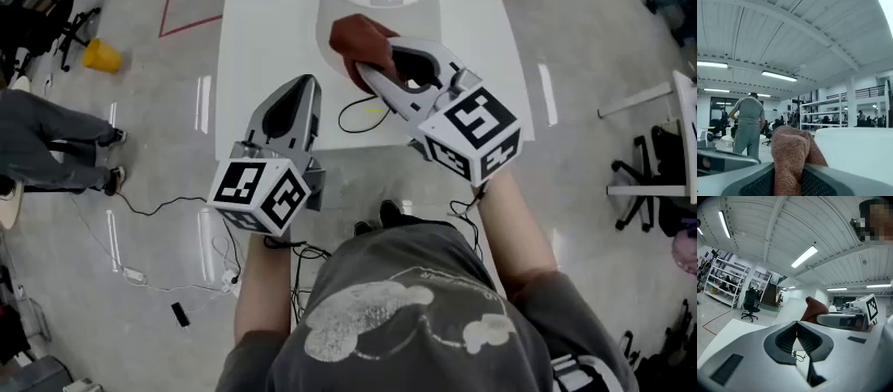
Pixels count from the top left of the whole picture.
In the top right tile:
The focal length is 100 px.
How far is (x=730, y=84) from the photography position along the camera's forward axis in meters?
3.963

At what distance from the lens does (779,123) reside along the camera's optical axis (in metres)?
3.068

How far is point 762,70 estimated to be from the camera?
301.9cm

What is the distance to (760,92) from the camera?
467.8 cm

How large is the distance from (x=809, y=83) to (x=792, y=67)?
1.190 meters

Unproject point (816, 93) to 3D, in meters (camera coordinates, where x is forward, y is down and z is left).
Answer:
(6.543, -0.321, -1.425)

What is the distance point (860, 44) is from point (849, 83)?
1.358m

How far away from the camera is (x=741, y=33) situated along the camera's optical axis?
1751mm

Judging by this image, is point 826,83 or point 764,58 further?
point 826,83

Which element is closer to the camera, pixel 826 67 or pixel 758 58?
pixel 758 58

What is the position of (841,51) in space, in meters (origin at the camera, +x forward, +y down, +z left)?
(2.229, -1.156, -1.120)

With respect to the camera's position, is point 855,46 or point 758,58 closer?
point 855,46

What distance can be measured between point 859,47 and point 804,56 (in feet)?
4.736

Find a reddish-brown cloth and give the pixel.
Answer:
[788, 185]

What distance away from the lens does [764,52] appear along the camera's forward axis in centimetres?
246.6

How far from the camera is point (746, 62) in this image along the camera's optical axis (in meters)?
2.744

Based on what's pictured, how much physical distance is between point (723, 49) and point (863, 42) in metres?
3.367

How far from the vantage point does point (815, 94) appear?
6523 mm
